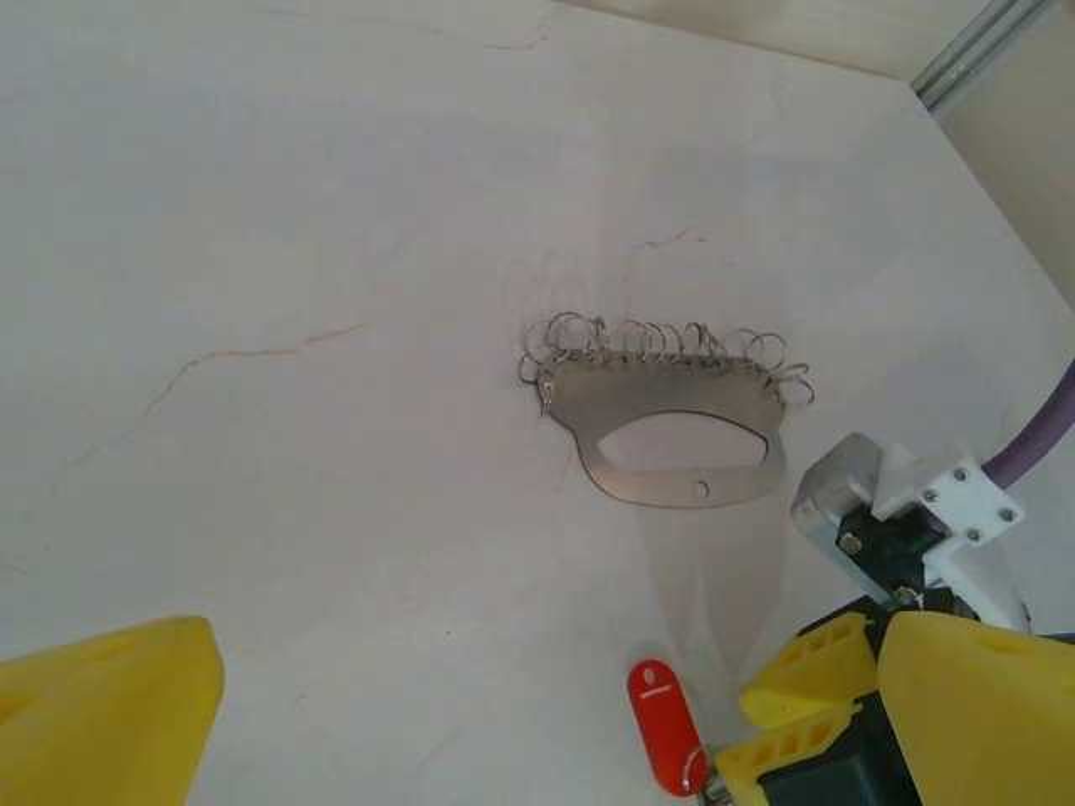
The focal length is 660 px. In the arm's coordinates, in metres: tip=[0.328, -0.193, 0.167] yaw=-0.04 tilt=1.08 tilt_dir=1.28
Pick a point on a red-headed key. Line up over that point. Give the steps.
Red-headed key: pixel (677, 759)
Going straight down, the gripper lands at: (358, 748)
Offset right in the picture ≈ 0.116 m
Offset up in the picture ≈ -0.001 m
Picture right, in the arm's axes = (cos(yaw), sin(yaw)) = (cos(-0.04), sin(-0.04)) = (0.999, -0.040)
Picture up, in the arm's axes = (-sin(yaw), cos(yaw)) = (0.040, 0.999)
Move = offset right · picture right + offset up · picture up = 0.116 · (0.999, -0.040) + (-0.001) · (0.040, 0.999) = (0.116, -0.006) m
New position = tip + move = (0.328, -0.193) + (0.116, -0.006) = (0.444, -0.199) m
Length of the move = √(0.116² + (-0.006)²) = 0.116 m
Lined up before the move (within 0.02 m)? 0.116 ≥ 0.02, so no
